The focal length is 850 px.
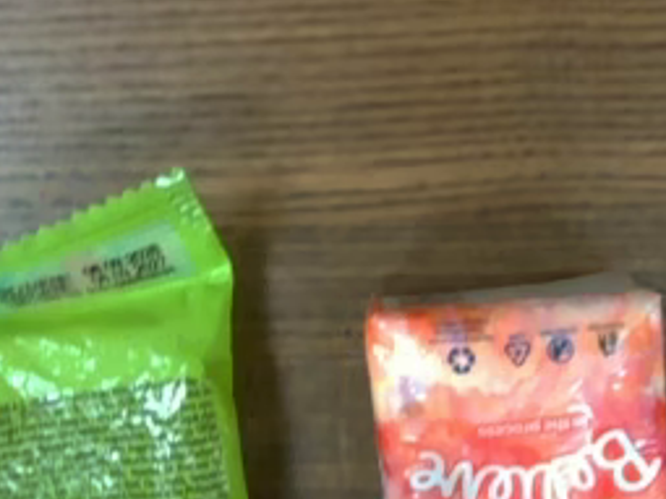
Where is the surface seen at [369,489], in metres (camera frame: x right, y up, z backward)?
(0.008, -0.051, -0.178)

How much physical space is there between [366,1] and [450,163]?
0.116 ft

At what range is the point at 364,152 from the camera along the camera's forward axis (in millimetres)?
172

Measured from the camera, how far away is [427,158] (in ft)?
0.559

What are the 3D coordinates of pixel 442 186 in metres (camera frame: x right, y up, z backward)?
(0.023, 0.013, -0.170)

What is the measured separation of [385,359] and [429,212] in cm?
3.7

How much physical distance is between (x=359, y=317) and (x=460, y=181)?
0.035 m

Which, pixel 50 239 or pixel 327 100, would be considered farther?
pixel 327 100

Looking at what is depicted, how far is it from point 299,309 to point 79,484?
0.176 ft

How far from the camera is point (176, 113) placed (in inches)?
6.89

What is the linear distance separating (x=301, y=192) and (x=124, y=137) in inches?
1.44

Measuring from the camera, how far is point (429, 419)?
0.477 ft

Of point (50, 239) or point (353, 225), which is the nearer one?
point (50, 239)

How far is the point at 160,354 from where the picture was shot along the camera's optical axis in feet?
0.537

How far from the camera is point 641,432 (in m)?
0.142

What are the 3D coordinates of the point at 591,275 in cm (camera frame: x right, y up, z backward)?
(5.3, -0.5, -16.8)

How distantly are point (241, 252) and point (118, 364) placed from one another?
0.106 feet

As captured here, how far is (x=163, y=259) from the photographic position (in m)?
0.161

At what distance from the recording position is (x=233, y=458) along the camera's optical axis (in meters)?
0.166

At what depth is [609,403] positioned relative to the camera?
0.462ft
